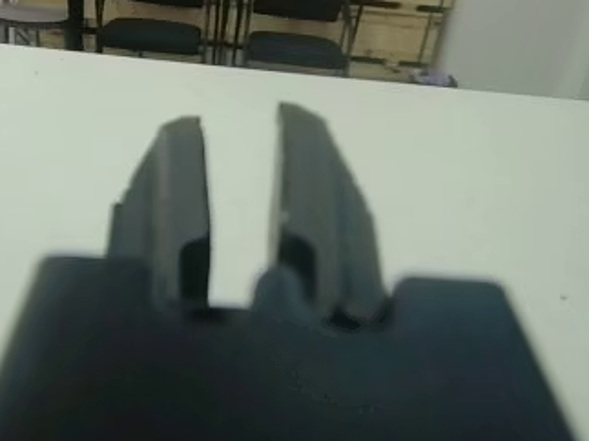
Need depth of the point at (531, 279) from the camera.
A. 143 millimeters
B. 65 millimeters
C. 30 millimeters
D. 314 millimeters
D. 314 millimeters

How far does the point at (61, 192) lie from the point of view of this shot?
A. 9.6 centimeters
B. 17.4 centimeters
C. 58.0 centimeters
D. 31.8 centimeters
D. 31.8 centimeters

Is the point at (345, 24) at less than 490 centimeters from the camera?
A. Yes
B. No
A. Yes

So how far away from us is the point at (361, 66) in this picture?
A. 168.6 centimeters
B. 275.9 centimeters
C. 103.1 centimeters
B. 275.9 centimeters

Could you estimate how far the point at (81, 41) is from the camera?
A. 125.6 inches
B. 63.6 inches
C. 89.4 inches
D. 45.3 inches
C. 89.4 inches

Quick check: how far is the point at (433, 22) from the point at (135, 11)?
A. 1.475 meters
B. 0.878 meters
A. 1.475 meters

